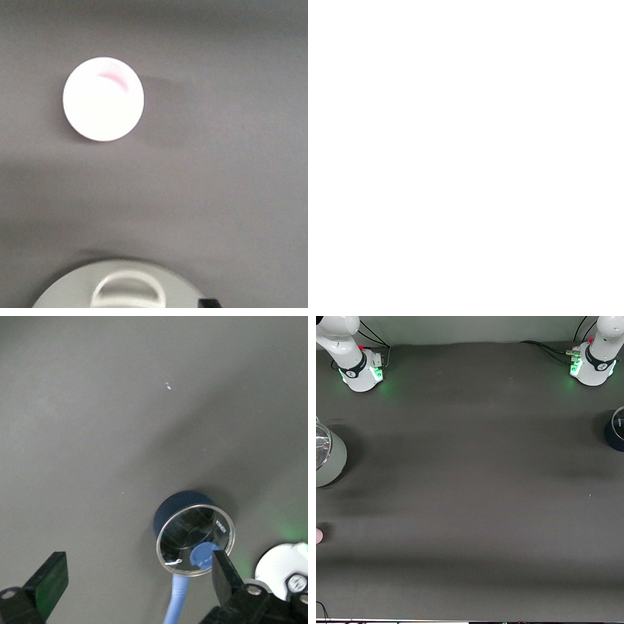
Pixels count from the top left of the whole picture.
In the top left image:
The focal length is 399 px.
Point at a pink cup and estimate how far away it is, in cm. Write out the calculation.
Location: (104, 98)
Opposite edges: (63, 99), (144, 99)
Span in pixels = 144 − 63 = 81 px
True span ≈ 8.1 cm
Depth = focal length × true span / span in pixels = 399 × 8.1 / 81 = 39.9 cm
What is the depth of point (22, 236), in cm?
49.9
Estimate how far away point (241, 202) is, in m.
0.478
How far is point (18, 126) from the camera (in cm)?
47.0
